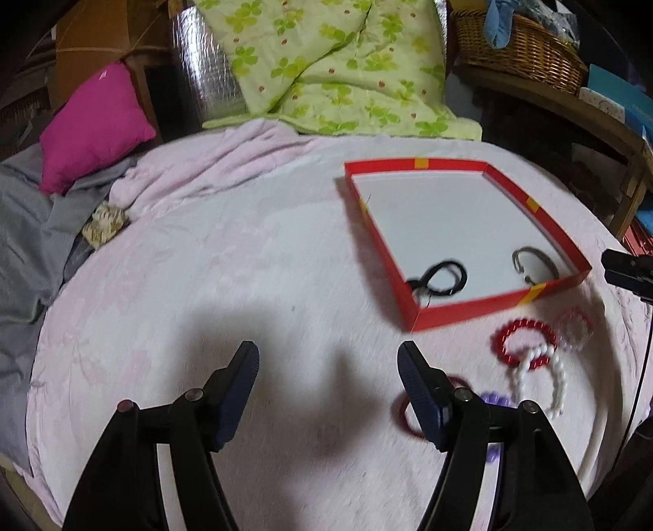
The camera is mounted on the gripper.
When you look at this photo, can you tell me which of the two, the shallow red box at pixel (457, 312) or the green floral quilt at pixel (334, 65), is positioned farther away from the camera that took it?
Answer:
the green floral quilt
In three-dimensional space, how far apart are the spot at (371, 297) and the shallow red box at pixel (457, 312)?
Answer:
7.5 centimetres
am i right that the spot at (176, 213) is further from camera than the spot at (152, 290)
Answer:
yes
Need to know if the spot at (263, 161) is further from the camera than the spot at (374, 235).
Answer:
yes
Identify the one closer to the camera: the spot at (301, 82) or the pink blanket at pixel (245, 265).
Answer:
the pink blanket at pixel (245, 265)
